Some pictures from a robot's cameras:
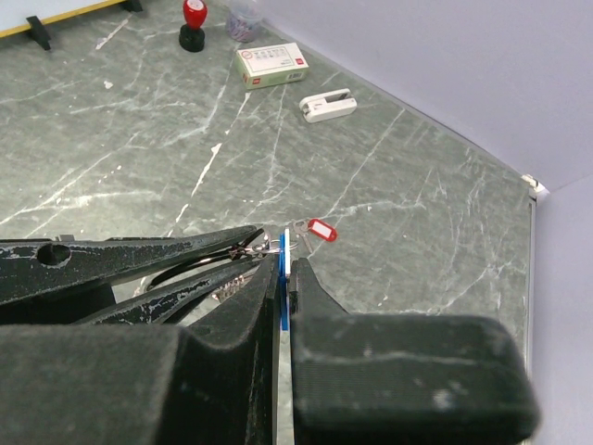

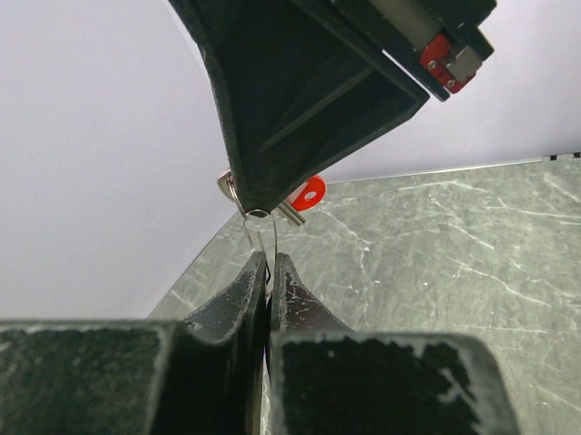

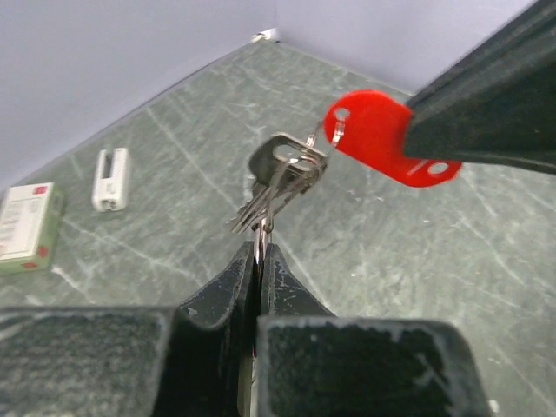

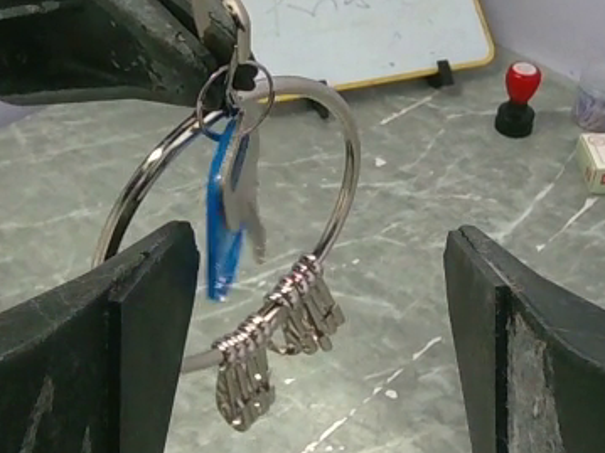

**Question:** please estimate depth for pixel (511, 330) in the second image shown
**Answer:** 14.8 inches

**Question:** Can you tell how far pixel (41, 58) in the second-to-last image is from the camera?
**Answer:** 18.0 inches

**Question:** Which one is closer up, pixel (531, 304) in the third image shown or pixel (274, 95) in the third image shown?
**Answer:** pixel (531, 304) in the third image shown

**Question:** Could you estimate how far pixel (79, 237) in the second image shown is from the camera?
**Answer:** 24.5 inches

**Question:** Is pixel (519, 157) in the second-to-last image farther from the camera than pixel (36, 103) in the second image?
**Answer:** no

